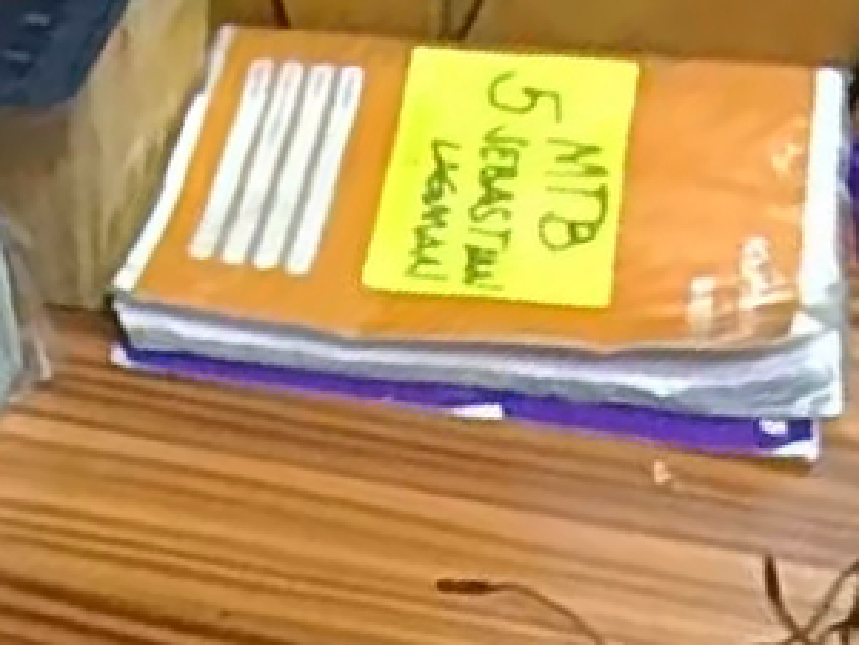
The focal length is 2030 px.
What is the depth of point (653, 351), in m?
0.61
